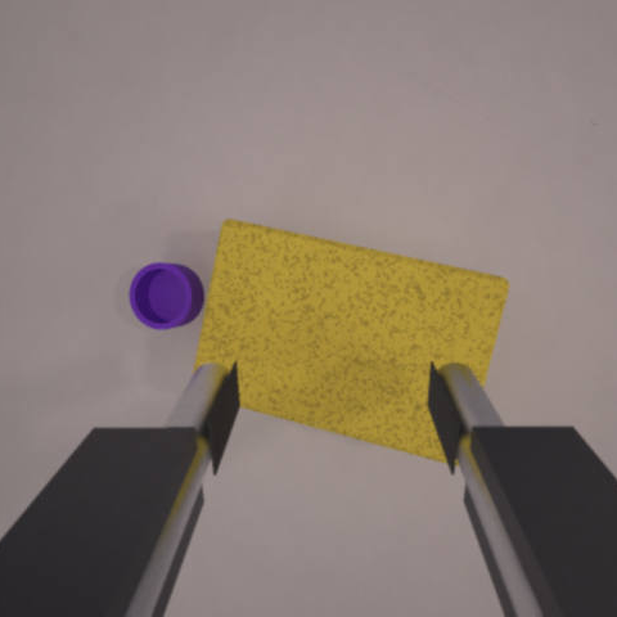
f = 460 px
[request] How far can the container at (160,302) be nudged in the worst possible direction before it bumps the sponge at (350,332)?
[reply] 1.6 cm
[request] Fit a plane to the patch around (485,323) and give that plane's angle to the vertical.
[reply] 90°
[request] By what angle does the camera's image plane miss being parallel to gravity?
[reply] 77°
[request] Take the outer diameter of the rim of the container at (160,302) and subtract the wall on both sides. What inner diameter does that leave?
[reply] 2.5 cm
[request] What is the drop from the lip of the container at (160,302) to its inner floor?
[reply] 1.1 cm
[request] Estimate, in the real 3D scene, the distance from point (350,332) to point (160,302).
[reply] 10.3 cm
